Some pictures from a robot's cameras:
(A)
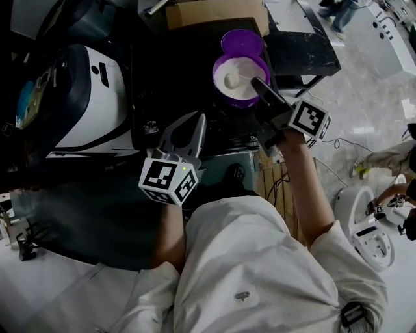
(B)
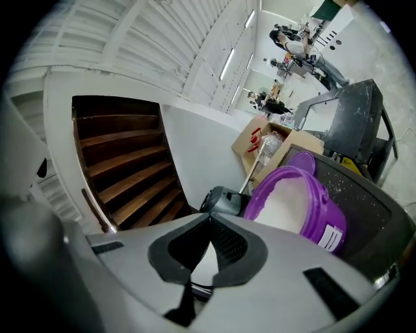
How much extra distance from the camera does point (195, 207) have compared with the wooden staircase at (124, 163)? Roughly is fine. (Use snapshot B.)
Close to 4 feet.
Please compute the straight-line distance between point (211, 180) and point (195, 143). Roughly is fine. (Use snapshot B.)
Straight line: 2 feet.
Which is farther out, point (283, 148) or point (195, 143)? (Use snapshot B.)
I think point (195, 143).
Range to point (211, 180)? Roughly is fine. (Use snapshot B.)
5 feet.
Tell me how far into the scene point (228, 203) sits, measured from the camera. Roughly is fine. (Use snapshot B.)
It's about 4 feet away.
